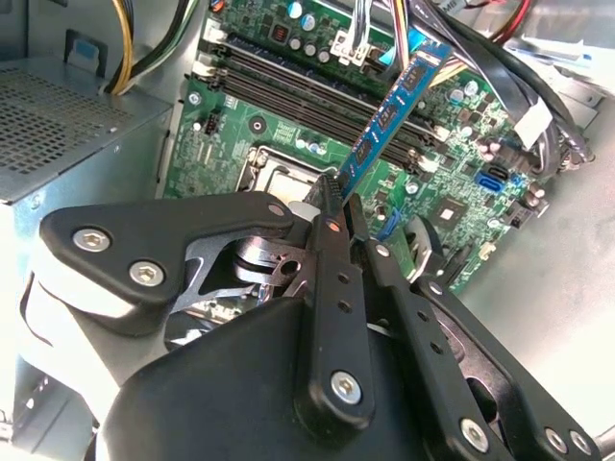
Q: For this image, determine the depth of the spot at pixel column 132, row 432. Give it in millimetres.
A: Around 52 millimeters.
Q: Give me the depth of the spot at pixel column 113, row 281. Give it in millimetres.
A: 69 millimeters.
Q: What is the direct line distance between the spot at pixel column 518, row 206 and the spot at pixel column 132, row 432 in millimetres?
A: Best guess: 269 millimeters.
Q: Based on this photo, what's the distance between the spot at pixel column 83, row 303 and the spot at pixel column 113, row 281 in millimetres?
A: Close to 8 millimeters.
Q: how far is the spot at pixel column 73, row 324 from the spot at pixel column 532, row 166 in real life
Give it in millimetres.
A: I'd say 227 millimeters.
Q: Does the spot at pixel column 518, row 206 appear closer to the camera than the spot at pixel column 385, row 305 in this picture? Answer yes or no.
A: No.
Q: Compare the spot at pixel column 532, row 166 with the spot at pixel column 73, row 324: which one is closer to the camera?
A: The spot at pixel column 73, row 324 is the nearer one.
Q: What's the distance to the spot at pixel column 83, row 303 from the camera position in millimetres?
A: The depth is 71 millimeters.
